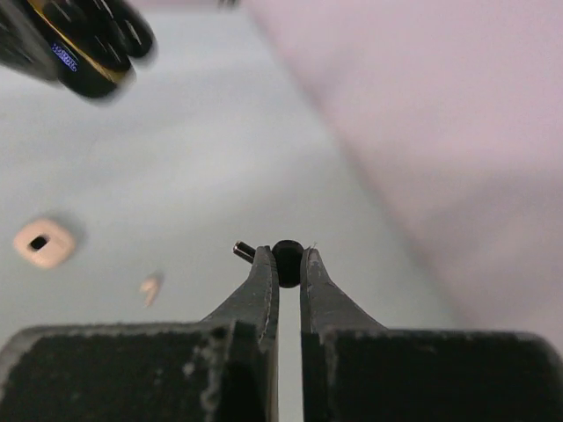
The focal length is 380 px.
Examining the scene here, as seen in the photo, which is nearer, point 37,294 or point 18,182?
point 37,294

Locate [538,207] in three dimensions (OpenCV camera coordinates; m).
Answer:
(0.335, -0.005, 0.478)

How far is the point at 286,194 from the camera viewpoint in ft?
1.938

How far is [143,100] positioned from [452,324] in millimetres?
594

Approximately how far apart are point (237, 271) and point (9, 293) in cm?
24.5

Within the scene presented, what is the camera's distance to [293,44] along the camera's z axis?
708mm

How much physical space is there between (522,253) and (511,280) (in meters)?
0.048

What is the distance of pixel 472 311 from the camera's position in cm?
60.1

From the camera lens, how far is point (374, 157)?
652 millimetres

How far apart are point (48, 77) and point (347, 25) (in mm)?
525

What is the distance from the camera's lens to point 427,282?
0.622 metres

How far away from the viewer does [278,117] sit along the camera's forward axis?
2.172 feet

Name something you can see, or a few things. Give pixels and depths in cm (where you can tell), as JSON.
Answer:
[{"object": "cream earbud", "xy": [150, 288], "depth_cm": 44.3}, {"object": "tiny black earbud", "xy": [288, 261]}, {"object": "case", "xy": [93, 48], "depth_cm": 18.5}]

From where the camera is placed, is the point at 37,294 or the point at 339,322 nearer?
the point at 339,322

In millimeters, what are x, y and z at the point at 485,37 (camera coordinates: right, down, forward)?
(254, -217, 461)

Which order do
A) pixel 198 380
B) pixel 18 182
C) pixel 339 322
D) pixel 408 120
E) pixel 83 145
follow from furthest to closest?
pixel 408 120 → pixel 83 145 → pixel 18 182 → pixel 339 322 → pixel 198 380

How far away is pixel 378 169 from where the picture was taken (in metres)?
0.653

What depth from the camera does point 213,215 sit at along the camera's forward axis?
52.2 centimetres
